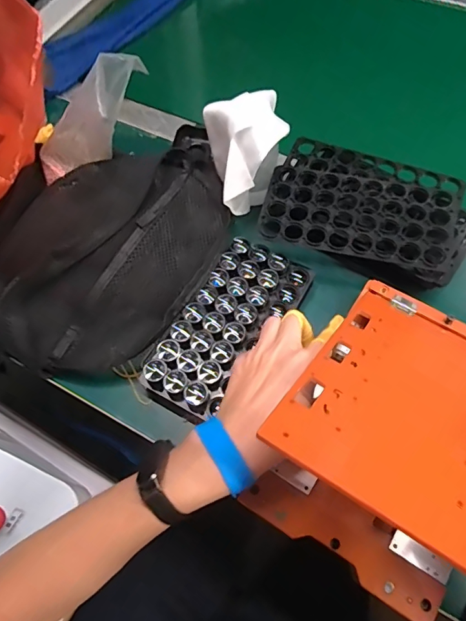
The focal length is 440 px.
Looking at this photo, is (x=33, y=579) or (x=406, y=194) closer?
(x=33, y=579)

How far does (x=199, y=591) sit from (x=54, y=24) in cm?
88.3

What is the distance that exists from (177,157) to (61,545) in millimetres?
419

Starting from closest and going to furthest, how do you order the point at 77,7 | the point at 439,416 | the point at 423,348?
the point at 439,416, the point at 423,348, the point at 77,7

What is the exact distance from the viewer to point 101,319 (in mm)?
469

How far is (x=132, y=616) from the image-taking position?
1.751ft

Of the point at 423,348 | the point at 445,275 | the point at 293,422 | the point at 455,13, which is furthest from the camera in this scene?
the point at 455,13

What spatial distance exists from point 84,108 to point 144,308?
0.270 m

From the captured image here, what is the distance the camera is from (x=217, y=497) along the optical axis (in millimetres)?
315

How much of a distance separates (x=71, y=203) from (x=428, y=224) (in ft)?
1.285

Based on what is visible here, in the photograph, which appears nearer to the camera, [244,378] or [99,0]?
[244,378]

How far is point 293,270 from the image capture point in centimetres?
47.4

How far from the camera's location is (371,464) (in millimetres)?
263

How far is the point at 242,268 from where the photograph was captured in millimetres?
465

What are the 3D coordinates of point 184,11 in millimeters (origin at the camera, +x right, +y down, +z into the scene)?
(-106, -665, 1004)

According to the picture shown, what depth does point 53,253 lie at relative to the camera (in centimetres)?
49.3

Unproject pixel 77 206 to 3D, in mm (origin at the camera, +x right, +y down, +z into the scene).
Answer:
(-178, -119, 510)

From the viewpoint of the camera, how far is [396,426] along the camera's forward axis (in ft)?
0.952

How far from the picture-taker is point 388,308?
0.414 m

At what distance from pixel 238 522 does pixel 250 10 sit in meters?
0.900

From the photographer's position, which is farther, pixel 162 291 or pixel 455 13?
pixel 455 13

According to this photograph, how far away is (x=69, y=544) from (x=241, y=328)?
9.12 inches

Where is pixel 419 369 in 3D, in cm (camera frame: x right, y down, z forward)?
(15.2, 4.8, 34.9)
